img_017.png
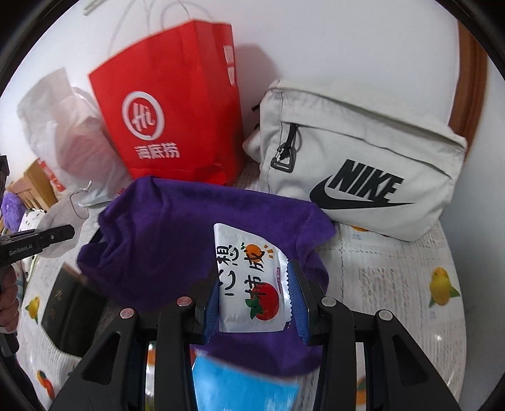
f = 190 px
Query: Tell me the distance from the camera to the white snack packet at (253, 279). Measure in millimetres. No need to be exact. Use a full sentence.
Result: The white snack packet at (253, 279) has a depth from the camera of 108 mm.
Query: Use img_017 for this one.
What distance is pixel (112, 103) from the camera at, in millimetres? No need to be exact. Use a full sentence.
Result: The distance from the camera to pixel (112, 103) is 211 mm.
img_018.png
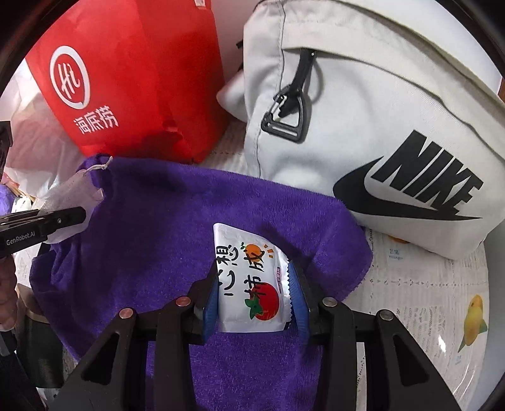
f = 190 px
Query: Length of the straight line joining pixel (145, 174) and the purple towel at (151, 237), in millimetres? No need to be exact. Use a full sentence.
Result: Taking depth into account, pixel (145, 174) and the purple towel at (151, 237) are 65 mm apart.
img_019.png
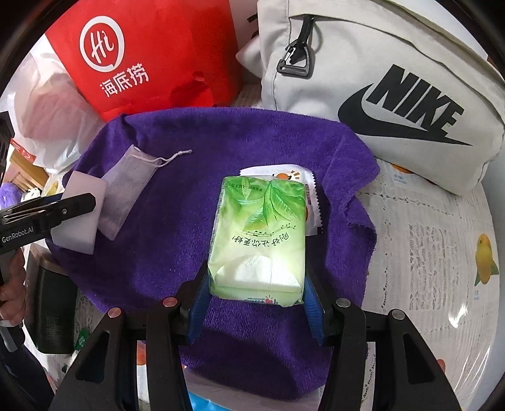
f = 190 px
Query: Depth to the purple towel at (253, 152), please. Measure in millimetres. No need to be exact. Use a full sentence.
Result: In camera coordinates, the purple towel at (253, 152) has a depth of 178 mm.
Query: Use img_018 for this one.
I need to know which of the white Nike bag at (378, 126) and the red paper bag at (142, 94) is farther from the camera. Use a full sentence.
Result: Of the white Nike bag at (378, 126) and the red paper bag at (142, 94), the camera is farther from the red paper bag.
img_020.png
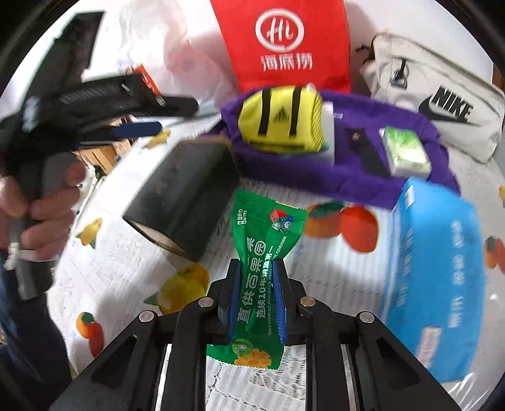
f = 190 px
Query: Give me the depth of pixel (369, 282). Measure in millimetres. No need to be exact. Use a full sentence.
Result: The distance from the camera to pixel (369, 282) comes out to 142 mm.
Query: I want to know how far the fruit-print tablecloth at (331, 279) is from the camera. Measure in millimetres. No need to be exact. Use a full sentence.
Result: The range from the camera to the fruit-print tablecloth at (331, 279) is 153 mm.
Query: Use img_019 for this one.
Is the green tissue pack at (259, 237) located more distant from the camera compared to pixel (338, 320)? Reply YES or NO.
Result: YES.
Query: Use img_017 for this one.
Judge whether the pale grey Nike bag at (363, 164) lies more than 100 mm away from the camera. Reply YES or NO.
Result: YES.
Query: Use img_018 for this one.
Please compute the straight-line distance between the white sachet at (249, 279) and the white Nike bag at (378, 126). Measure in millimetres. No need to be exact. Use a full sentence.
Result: The segment joining the white sachet at (249, 279) and the white Nike bag at (378, 126) has a length of 116 mm.
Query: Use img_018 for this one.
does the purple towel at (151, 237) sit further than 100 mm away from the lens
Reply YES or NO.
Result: YES.
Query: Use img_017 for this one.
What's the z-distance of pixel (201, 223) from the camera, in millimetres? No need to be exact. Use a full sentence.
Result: Pixel (201, 223) sits 281 mm from the camera.
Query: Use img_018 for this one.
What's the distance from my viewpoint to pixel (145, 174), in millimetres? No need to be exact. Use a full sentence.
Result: Pixel (145, 174) is at a depth of 174 mm.
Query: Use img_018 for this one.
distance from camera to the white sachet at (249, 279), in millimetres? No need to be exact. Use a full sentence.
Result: The depth of the white sachet at (249, 279) is 104 mm.
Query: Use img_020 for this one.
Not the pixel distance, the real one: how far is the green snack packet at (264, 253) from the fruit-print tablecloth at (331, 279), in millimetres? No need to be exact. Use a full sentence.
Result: The distance of the green snack packet at (264, 253) from the fruit-print tablecloth at (331, 279) is about 78 mm.
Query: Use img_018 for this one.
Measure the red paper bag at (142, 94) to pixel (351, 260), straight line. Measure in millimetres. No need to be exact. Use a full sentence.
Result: As the crow flies, the red paper bag at (142, 94) to pixel (351, 260) is 195 mm.
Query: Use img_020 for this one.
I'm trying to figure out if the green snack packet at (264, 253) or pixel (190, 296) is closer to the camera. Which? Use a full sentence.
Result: Comparing the green snack packet at (264, 253) and pixel (190, 296), the smaller distance from the camera belongs to the green snack packet at (264, 253).
